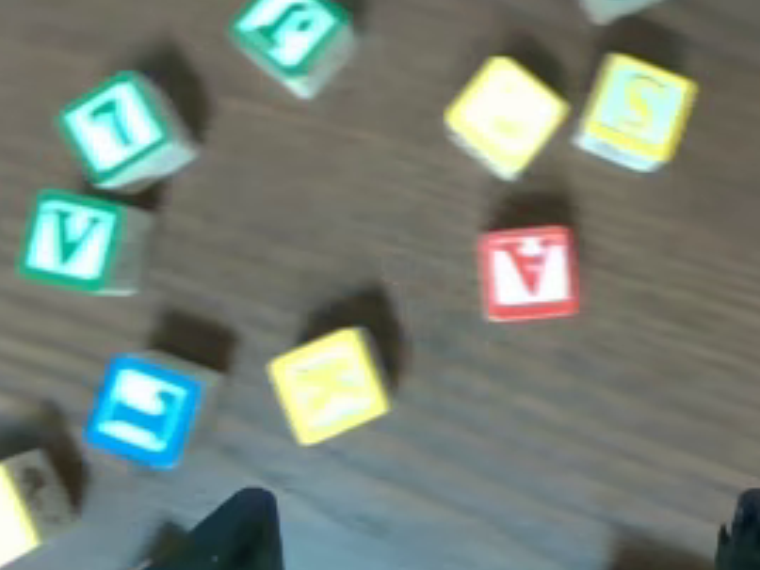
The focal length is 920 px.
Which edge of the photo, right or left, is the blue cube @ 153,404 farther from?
Right.
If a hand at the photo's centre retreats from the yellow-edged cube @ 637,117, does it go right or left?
Left.
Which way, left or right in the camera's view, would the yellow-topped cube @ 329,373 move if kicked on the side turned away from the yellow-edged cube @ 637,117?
Right.
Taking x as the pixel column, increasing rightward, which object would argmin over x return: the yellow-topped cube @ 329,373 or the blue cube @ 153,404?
The blue cube.
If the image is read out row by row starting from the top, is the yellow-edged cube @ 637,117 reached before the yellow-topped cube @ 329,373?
Yes.
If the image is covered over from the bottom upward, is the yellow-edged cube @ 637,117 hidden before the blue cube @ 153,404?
No.
